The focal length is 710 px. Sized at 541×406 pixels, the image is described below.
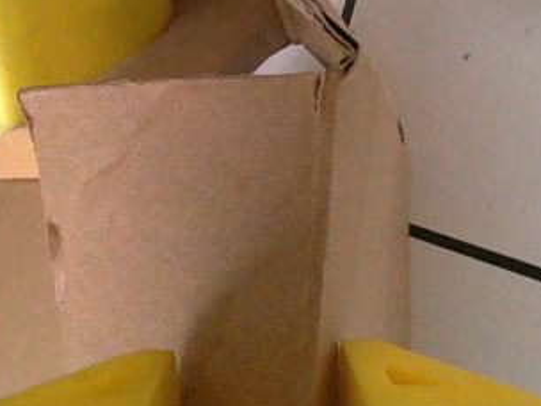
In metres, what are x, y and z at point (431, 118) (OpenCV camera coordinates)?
(0.051, -0.027, 0.223)

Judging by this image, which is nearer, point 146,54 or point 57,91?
point 57,91

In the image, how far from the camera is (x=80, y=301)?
0.332 ft

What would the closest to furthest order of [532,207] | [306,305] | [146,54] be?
[306,305] < [146,54] < [532,207]

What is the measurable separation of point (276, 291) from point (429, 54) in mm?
157

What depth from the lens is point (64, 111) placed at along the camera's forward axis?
0.100 metres

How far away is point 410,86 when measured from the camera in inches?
8.94

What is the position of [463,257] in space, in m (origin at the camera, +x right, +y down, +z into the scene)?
(0.058, 0.016, 0.218)

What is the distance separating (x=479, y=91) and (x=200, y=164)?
0.487ft

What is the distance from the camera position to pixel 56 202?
10.2 centimetres

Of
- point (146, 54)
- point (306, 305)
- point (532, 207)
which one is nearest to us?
point (306, 305)

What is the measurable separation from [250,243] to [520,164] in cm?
14.5

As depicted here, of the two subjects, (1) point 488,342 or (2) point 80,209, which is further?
(1) point 488,342

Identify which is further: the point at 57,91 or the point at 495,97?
the point at 495,97

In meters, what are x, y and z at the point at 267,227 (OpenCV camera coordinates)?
(0.000, 0.003, 0.087)

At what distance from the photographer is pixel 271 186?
0.086 m

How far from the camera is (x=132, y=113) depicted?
0.309ft

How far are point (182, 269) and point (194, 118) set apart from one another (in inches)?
0.77

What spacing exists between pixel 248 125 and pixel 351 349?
30mm

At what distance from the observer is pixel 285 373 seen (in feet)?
0.283

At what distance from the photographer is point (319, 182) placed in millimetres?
85

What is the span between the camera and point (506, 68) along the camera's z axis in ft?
0.693
